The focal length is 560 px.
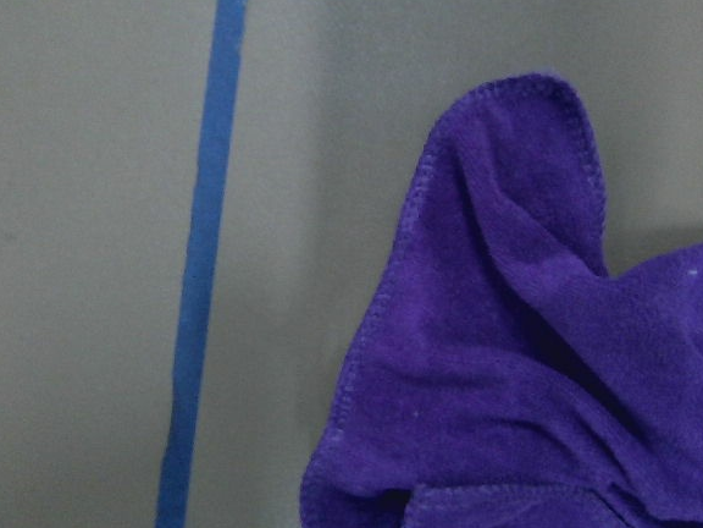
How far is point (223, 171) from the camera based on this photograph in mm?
187

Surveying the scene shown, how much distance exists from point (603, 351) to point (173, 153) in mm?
148

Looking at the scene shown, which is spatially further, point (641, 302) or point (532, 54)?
point (532, 54)

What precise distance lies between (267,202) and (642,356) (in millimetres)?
125

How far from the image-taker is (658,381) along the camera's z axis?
16.3 centimetres

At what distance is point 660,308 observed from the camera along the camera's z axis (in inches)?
6.34

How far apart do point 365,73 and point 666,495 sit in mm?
161

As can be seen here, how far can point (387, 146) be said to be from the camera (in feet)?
0.612

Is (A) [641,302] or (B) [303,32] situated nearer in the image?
(A) [641,302]

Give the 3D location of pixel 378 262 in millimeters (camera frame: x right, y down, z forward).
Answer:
(9, -1, 189)

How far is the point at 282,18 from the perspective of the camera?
184 mm

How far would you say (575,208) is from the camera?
0.588 ft

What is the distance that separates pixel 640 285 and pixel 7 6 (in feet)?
0.704

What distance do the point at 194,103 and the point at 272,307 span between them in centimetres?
7.1

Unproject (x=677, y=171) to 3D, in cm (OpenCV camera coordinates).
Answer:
(11.0, -3.1, 18.8)

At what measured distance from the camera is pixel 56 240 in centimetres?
18.7

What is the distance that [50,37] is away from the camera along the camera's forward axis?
7.23 inches

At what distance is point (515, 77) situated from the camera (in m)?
0.174

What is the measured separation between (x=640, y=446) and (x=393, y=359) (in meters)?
0.079

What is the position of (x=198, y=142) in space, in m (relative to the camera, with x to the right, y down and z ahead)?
(-0.050, -0.040, 0.186)

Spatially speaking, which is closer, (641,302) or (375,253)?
(641,302)
